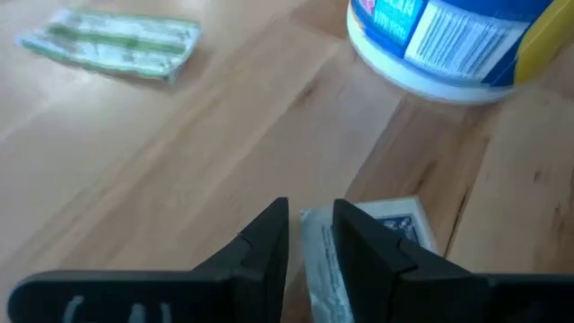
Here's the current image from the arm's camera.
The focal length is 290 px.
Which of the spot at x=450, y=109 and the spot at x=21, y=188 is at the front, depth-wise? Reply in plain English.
Going with the spot at x=21, y=188.
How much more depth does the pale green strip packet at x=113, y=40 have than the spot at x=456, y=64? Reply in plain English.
3.7 centimetres, approximately.
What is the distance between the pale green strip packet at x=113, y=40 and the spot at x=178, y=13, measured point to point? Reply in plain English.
4.2 centimetres or so.
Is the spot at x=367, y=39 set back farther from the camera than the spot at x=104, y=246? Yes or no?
Yes.
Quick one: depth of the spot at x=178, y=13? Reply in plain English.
Its depth is about 17.7 centimetres.
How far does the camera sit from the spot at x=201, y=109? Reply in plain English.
About 14.0 centimetres.
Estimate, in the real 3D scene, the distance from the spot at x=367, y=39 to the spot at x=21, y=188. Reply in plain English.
17.0 centimetres
